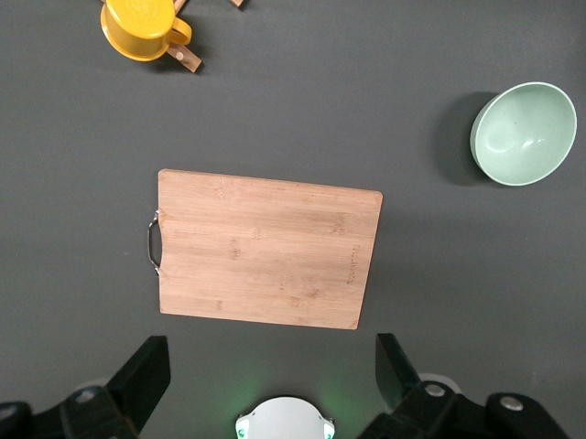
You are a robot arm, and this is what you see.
Q1. From this photo, how wide is the wooden cutting board? In millimetres, please. Digits only.
A1. 328

Q2. Need depth of the wooden cutting board from the camera. In millimetres, please. Digits only.
A2. 555

